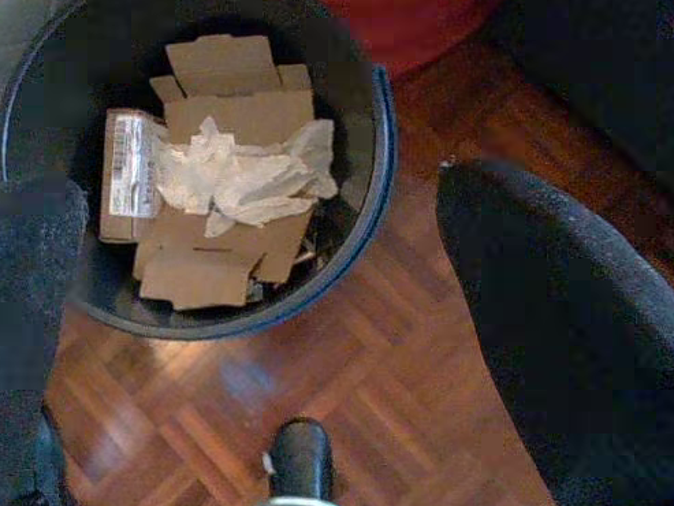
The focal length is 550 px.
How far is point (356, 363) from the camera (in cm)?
63.5
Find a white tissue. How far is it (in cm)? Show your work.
Position in the image: (252, 185)
Endpoints: (158, 180), (329, 169)
Size in pixels = √((329 - 158)² + (180 - 169)²) = 171 px
Real size ≈ 17.0 cm
Distance from the camera = focal length × real size / size in pixels = 550 × 17.0 / 171 = 54.7 cm
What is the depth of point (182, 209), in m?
0.547
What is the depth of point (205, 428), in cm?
63.7
